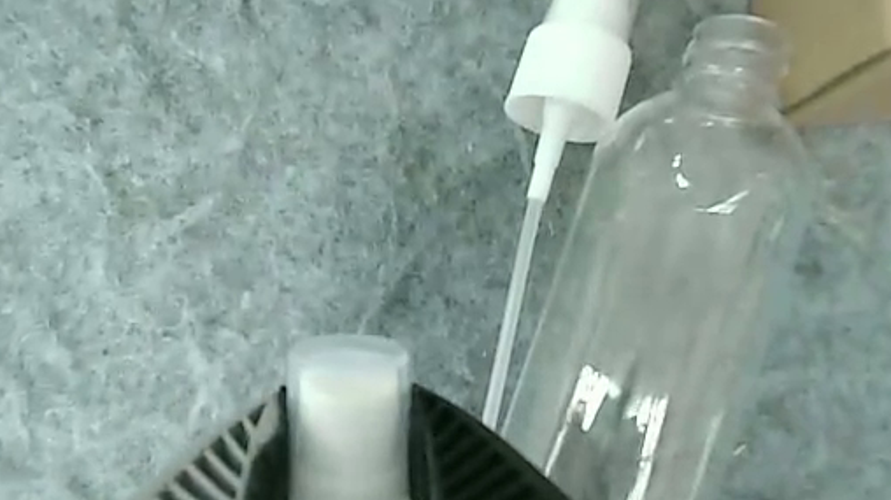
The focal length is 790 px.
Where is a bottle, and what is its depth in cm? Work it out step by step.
Position in the image: (646, 355)
Edges: (561, 260), (769, 329)
Size in the image = √((769 − 561)² + (329 − 260)²) = 219 px
True size ≈ 4.9 cm
Depth = focal length × true size ÷ size in the image = 790 × 4.9 ÷ 219 = 17.7 cm
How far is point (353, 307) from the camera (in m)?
0.185
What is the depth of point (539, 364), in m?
0.180
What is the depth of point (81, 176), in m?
0.193
